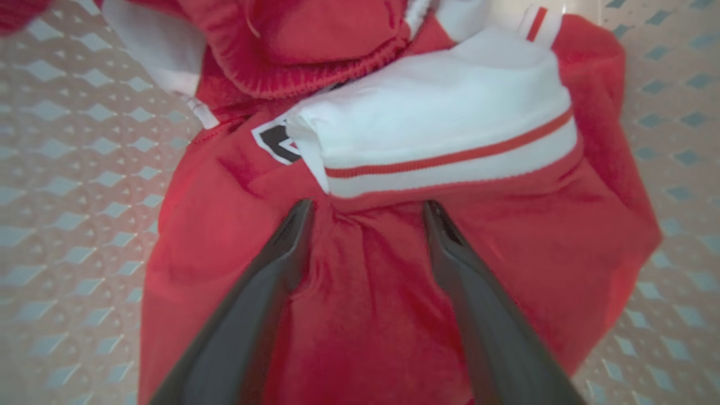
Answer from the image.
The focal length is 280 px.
[request] how far the spot at (163,133) from the spot at (96,115)
Report lengths in centimetres. Leave out the unit.
[reply] 2.6
[request] In this image, is the spot at (643,297) over 5 cm away from the camera? Yes or no?
[reply] Yes
[request] between the spot at (439,31) and the spot at (163,133) which is further from camera
[reply] spot at (163,133)
[request] Distance of the spot at (115,332) from the lens (centimetres)? Leave out the unit.
[reply] 9.7
